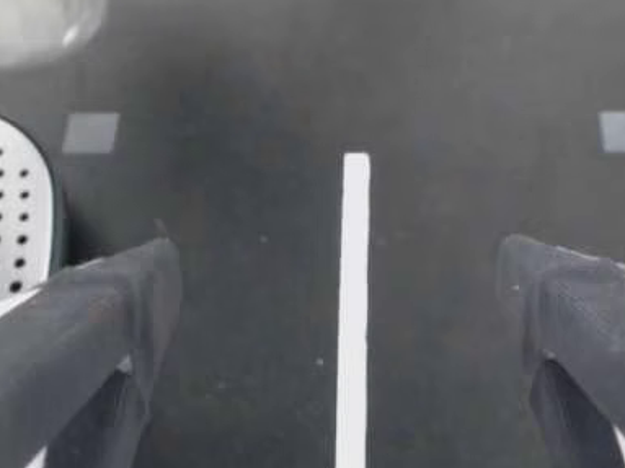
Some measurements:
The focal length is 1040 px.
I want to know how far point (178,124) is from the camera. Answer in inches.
Maybe 17 inches.
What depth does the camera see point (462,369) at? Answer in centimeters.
37 centimeters from the camera.
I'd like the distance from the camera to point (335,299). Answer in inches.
That's 15 inches.
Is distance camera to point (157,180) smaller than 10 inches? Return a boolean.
false
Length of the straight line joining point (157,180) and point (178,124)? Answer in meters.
roughly 0.03 meters
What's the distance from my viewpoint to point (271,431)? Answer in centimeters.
Somewhere near 36 centimeters.
